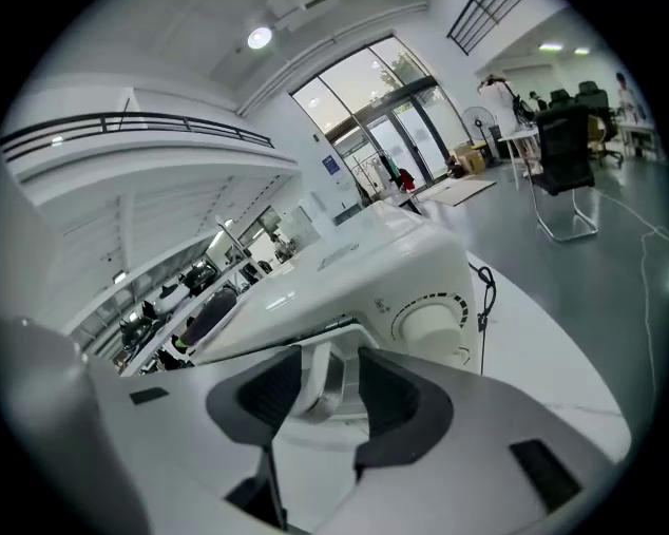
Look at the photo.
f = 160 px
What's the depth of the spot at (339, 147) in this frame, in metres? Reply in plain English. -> From the lens, the spot at (339, 147) is about 3.63 m away.
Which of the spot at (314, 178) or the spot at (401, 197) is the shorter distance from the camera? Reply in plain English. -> Of the spot at (314, 178) and the spot at (401, 197), the shallower in depth is the spot at (401, 197).
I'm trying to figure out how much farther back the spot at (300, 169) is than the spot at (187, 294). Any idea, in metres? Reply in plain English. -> In this image, the spot at (300, 169) is behind the spot at (187, 294) by roughly 2.92 m.
